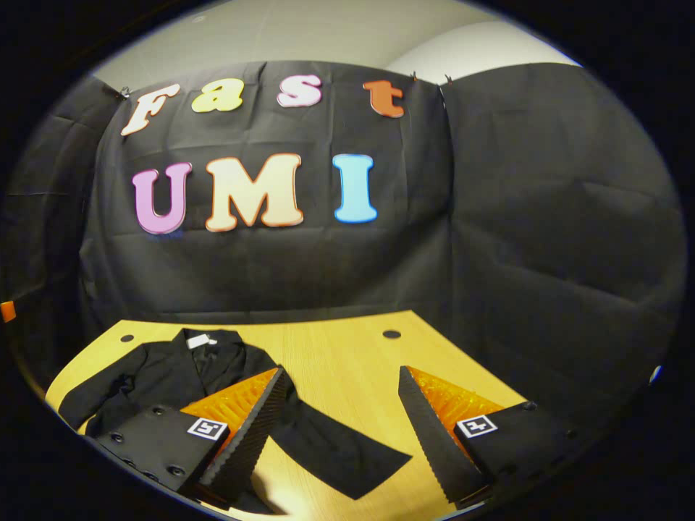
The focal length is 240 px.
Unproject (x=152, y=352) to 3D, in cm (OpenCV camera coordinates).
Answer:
(-48.7, 24.5, 39.7)

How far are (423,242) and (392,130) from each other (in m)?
0.566

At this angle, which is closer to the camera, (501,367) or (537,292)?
(537,292)

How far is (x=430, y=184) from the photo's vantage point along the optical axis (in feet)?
2.987

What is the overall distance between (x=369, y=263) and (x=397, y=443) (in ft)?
2.427

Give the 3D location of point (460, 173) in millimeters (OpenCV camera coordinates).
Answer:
(475, -430, 874)

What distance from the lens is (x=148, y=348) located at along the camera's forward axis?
1.349 feet

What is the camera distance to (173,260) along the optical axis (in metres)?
0.731

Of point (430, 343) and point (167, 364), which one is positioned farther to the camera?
point (430, 343)

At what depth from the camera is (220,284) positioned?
79.3 cm

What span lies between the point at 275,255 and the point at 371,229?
14.56 inches

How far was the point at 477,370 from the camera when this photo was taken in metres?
0.406

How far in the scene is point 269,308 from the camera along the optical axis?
85.5 centimetres

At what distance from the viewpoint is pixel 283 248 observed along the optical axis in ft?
2.746

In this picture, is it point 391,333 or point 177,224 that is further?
point 177,224

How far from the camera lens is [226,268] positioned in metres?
0.794

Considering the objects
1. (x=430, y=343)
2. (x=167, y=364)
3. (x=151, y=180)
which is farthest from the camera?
(x=151, y=180)

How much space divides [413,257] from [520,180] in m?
0.571

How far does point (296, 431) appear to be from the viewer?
260 mm

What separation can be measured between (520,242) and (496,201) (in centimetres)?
19.1

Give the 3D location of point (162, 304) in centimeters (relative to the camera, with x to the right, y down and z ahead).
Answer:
(-74.0, 17.7, 72.6)

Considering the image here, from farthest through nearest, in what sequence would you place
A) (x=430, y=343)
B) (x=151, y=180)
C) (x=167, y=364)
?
(x=151, y=180), (x=430, y=343), (x=167, y=364)

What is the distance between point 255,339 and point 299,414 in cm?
30.3
